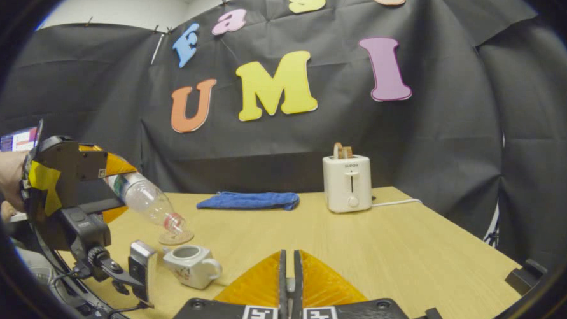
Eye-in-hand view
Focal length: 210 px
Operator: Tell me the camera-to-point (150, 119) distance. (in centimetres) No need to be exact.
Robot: 107 cm
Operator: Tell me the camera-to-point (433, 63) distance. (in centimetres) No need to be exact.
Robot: 53 cm
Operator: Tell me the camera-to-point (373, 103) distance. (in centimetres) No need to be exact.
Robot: 66 cm
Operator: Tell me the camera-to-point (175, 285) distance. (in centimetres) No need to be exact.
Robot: 22 cm
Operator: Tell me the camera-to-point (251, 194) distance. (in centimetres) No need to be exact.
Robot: 76 cm
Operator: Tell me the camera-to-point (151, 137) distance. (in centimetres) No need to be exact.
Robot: 105 cm
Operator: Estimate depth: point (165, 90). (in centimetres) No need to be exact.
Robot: 110 cm
